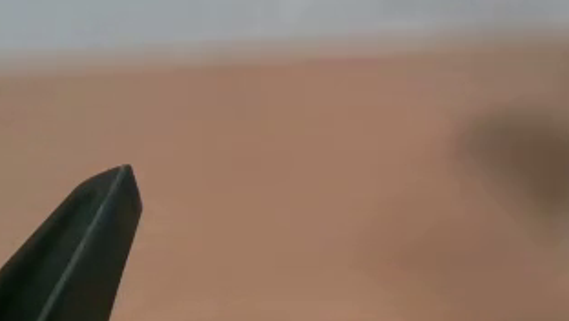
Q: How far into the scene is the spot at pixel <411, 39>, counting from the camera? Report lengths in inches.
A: around 34.1 in
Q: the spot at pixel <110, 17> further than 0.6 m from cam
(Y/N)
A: Y
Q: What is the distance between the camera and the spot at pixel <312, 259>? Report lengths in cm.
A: around 44.9 cm
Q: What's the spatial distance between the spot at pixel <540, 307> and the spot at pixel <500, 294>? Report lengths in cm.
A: around 2.8 cm
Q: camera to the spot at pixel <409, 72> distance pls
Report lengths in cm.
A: around 76.6 cm
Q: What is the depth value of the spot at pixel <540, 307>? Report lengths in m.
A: around 0.395 m
